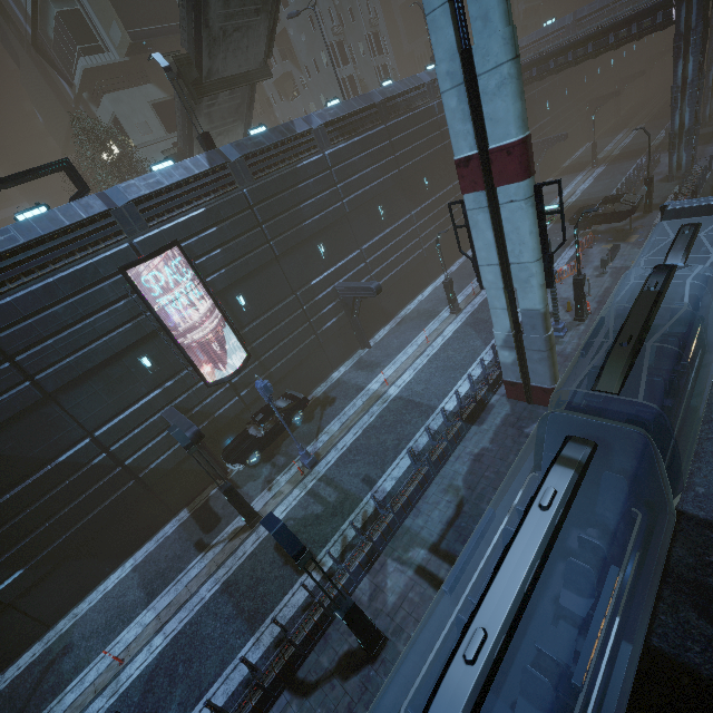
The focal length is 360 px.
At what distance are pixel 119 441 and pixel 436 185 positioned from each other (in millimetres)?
27448

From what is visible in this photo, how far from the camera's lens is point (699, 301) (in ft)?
38.6

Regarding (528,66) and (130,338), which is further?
(528,66)

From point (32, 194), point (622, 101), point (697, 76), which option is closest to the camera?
point (697, 76)

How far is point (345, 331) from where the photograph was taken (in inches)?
954

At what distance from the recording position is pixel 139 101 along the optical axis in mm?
30625

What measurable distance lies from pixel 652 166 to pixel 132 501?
45.4 metres

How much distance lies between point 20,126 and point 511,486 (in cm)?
9658

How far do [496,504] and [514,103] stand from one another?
12.2m

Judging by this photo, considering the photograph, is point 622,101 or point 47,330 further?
point 622,101

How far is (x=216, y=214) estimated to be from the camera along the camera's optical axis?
1741 centimetres

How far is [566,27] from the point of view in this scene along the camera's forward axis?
121ft

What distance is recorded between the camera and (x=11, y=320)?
515 inches

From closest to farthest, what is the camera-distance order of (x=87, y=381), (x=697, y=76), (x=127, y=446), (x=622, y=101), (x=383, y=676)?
(x=383, y=676), (x=87, y=381), (x=127, y=446), (x=697, y=76), (x=622, y=101)

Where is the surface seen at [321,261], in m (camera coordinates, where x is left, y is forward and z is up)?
(2.18, 22.12, 5.91)

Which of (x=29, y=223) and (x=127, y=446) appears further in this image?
(x=127, y=446)

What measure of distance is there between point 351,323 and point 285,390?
256 inches

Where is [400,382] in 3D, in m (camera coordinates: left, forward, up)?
(-2.49, 20.17, -1.48)

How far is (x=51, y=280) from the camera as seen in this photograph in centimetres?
1368

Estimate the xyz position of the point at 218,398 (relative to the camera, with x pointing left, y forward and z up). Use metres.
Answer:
(7.22, 18.70, -2.19)

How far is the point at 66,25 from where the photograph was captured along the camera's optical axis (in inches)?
1081

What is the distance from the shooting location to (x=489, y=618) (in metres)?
5.47

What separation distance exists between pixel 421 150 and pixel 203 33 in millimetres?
15405
